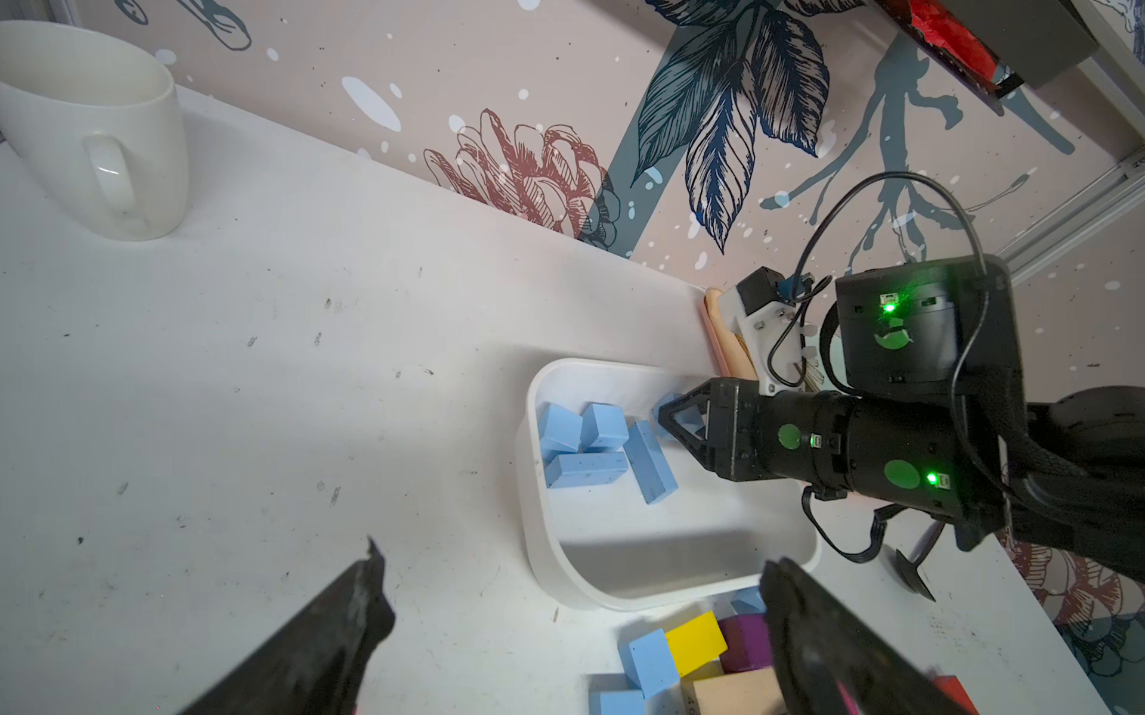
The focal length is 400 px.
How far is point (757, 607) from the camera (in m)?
0.30
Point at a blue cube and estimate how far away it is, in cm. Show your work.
Location: (558, 425)
Endpoints: (556, 454), (562, 407)
Span in pixels = sqrt((562 - 556)^2 + (454 - 407)^2) = 47 px
True span: about 3.6 cm
Distance from the camera = focal length * true span / span in pixels = 400 * 3.6 / 47 = 30.6 cm
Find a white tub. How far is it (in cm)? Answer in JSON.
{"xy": [622, 555], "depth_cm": 30.6}
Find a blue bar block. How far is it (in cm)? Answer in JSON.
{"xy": [641, 448], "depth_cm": 34.7}
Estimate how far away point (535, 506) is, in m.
0.24
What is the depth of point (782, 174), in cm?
54.7
